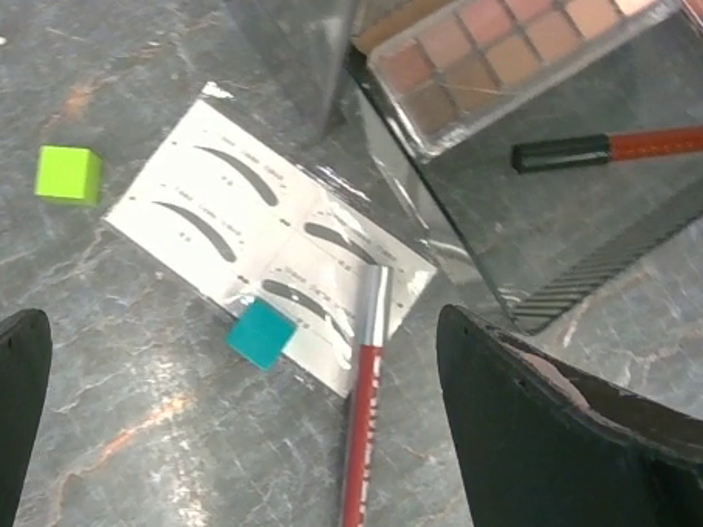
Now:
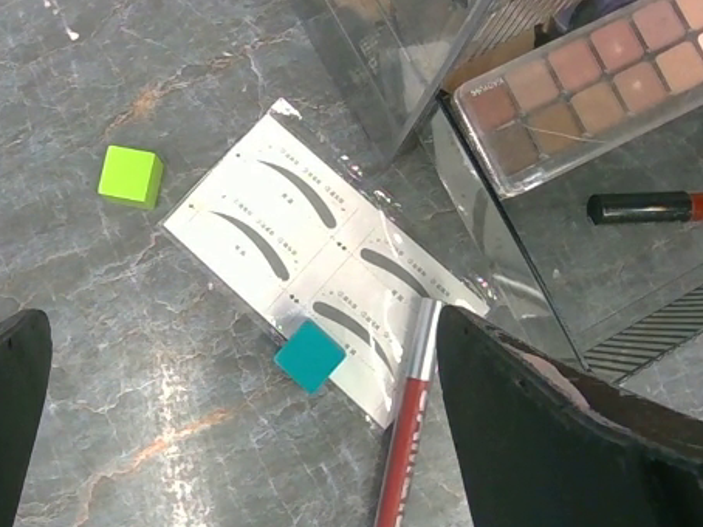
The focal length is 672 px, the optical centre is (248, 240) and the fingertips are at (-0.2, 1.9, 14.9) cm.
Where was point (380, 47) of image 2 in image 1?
[300, 21]
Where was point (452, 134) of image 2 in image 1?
[365, 99]
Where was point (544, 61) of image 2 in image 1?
[455, 18]
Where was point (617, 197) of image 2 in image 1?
[537, 146]
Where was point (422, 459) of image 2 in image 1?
[384, 424]
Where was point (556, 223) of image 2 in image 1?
[493, 178]
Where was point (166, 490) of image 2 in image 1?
[134, 482]
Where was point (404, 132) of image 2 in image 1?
[327, 103]
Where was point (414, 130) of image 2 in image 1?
[333, 100]
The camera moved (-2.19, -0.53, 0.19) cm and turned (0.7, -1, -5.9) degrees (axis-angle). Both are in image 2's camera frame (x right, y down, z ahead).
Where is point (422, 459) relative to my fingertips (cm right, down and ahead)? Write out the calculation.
Match in image 1: (384, 424)
Lens distortion: small
With the camera's turn undone = (384, 424) rotated by (-0.7, 1, 5.9) degrees = (377, 447)
Parallax in x = 377 − 422 = -45 px
Pixels from centre = 377 − 248 = 129 px
Depth = (focal length × move right − pixels from centre × move ahead) / parallax = (672 × (-2.19) − 129 × 0.19) / (-45) = (-1471.68 − 24.51) / (-45) = -1496.19 / (-45) = 33.2 cm
Right of the camera = (x − centre x) × depth / focal length = (422 − 248) × 33.2 / 672 = 8.6 cm
Down from the camera = (y − centre y) × depth / focal length = (459 − 240) × 33.2 / 672 = 10.8 cm
Offset = (right, down, depth) − fingertips = (8.6, 10.8, 33.2) − (-0.2, 1.9, 14.9) = (8.8, 8.9, 18.3) cm
Between the fingers? no
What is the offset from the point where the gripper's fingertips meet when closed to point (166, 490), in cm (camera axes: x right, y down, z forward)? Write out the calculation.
Match in image 1: (134, 482)
Lens distortion: small
With the camera's turn undone = (134, 482) rotated by (-0.7, 1, 5.9) degrees = (121, 478)
Parallax in x = 121 − 166 = -45 px
Pixels from centre = 121 − 248 = -127 px
Depth = (focal length × move right − pixels from centre × move ahead) / parallax = (672 × (-2.19) − (-127) × 0.19) / (-45) = (-1471.68 − (-24.13)) / (-45) = -1447.55 / (-45) = 32.2 cm
Right of the camera = (x − centre x) × depth / focal length = (166 − 248) × 32.2 / 672 = -3.9 cm
Down from the camera = (y − centre y) × depth / focal length = (490 − 240) × 32.2 / 672 = 12.0 cm
Offset = (right, down, depth) − fingertips = (-3.9, 12.0, 32.2) − (-0.2, 1.9, 14.9) = (-3.7, 10.1, 17.3) cm
Between the fingers? no
